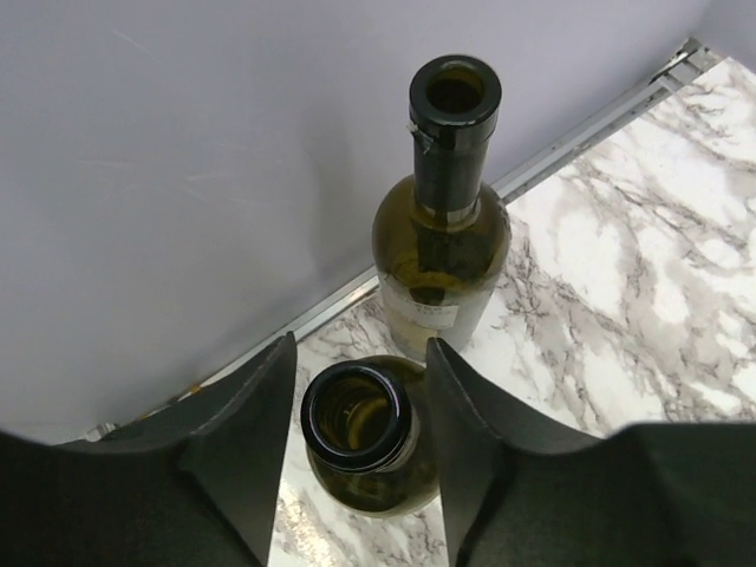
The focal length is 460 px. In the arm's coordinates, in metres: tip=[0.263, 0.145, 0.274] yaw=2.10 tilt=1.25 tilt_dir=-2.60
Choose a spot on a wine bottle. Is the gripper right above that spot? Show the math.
Wine bottle: at (354, 416)
Where the gripper would land: (388, 423)
Gap right in the picture ~ 0.000 m
Gap up in the picture ~ -0.023 m
Picture right, in the arm's axes = (cos(yaw), sin(yaw)) = (cos(2.10), sin(2.10)) = (-0.505, 0.863)
Picture up, in the arm's axes = (-sin(yaw), cos(yaw)) = (-0.863, -0.505)
Move = gap right * picture right + gap up * picture up = 0.000 * (-0.505, 0.863) + (-0.023) * (-0.863, -0.505) = (0.020, 0.012) m
Goal = tip + move = (0.263, 0.145) + (0.020, 0.012) = (0.283, 0.157) m
Distance to move = sqrt(0.020**2 + 0.012**2) = 0.023 m
Lined up (within 0.02 m)? 0.023 >= 0.02, so no
